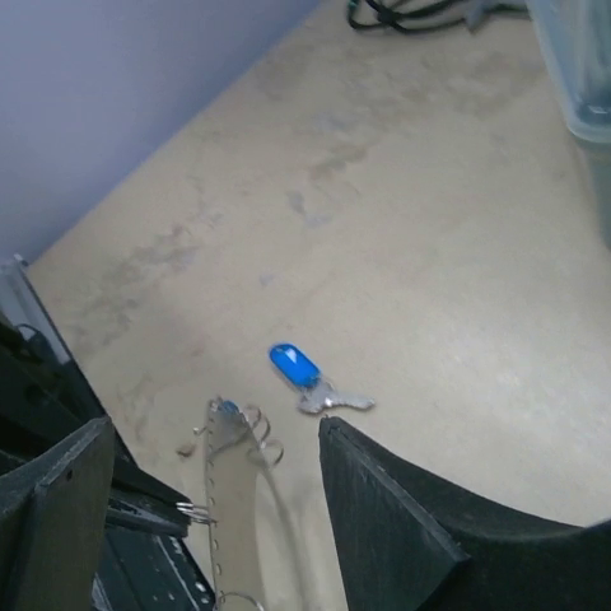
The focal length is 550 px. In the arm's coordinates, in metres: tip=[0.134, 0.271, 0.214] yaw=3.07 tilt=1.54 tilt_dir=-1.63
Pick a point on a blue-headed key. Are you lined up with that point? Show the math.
Blue-headed key: pixel (293, 365)
Spot straight below the gripper: (415, 595)
Offset right in the image ≈ -0.051 m
Offset up in the image ≈ 0.160 m
Image right, in the arm's axes = (cos(yaw), sin(yaw)) = (cos(3.07), sin(3.07)) = (-0.997, 0.072)
Image up, in the arm's axes = (-sin(yaw), cos(yaw)) = (-0.072, -0.997)
Move = offset right × image right + offset up × image up = -0.051 × (-0.997, 0.072) + 0.160 × (-0.072, -0.997) = (0.039, -0.163) m
Goal = tip + move = (0.134, 0.271) + (0.039, -0.163) = (0.173, 0.108) m
Length of the move = √(0.039² + (-0.163)²) = 0.168 m
Lined up (within 0.02 m)? 0.168 ≥ 0.02, so no
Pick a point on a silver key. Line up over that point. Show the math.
Silver key: pixel (336, 402)
Spot straight below the gripper: (415, 595)
Offset right in the image ≈ -0.025 m
Offset up in the image ≈ 0.123 m
Image right, in the arm's axes = (cos(yaw), sin(yaw)) = (cos(3.07), sin(3.07)) = (-0.997, 0.072)
Image up, in the arm's axes = (-sin(yaw), cos(yaw)) = (-0.072, -0.997)
Move = offset right × image right + offset up × image up = -0.025 × (-0.997, 0.072) + 0.123 × (-0.072, -0.997) = (0.016, -0.124) m
Goal = tip + move = (0.134, 0.271) + (0.016, -0.124) = (0.150, 0.147) m
Length of the move = √(0.016² + (-0.124)²) = 0.125 m
Lined up to begin with (within 0.02 m)? 0.125 ≥ 0.02, so no
